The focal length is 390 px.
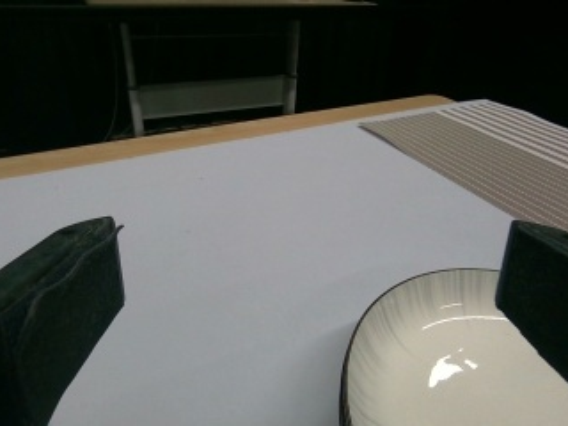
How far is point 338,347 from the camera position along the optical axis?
0.771 ft

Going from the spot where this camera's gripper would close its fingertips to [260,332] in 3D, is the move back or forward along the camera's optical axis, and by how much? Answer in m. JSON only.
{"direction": "forward", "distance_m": 0.126}

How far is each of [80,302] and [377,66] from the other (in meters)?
1.711

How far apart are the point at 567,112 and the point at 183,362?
41.95 inches

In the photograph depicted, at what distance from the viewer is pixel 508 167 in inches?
17.78

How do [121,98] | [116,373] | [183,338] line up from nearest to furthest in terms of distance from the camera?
[116,373] < [183,338] < [121,98]

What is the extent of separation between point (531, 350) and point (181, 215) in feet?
0.887

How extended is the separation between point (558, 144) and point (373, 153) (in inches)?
10.25

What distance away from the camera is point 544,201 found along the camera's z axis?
39.1cm

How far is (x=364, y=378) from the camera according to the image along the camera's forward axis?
0.621 feet

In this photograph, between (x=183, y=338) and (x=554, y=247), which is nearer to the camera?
(x=554, y=247)

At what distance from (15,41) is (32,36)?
0.067 m

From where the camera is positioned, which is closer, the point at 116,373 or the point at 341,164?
the point at 116,373

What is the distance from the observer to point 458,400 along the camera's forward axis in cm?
20.6

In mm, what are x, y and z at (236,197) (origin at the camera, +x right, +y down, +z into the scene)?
(-45, -14, 367)

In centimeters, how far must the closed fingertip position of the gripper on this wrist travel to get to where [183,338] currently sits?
15.3

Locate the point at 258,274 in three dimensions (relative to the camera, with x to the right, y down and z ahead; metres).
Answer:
(-0.019, 0.045, 0.284)

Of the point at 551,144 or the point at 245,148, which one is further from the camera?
the point at 551,144

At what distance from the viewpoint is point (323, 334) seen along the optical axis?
24.3 centimetres

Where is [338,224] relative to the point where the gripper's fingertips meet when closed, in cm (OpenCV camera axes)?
(4.1, 0.3, 22.8)

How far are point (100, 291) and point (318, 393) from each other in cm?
16.8

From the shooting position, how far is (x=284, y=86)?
1.867m

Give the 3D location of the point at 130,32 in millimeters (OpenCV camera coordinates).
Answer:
(-598, -701, 1473)

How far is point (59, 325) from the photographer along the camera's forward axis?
62mm

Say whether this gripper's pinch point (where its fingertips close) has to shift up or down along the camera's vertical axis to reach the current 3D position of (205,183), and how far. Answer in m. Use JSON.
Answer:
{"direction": "up", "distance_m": 0.037}

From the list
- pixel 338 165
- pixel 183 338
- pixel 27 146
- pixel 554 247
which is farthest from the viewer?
pixel 27 146

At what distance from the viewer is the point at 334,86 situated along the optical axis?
74.60 inches
